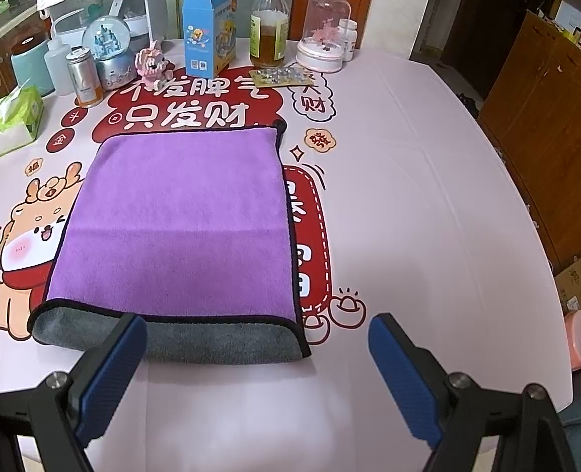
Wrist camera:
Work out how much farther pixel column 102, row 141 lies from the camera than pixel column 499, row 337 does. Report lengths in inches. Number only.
3.1
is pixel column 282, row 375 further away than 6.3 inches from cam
yes
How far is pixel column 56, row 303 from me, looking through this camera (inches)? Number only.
9.8
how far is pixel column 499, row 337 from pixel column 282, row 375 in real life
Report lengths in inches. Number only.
11.5
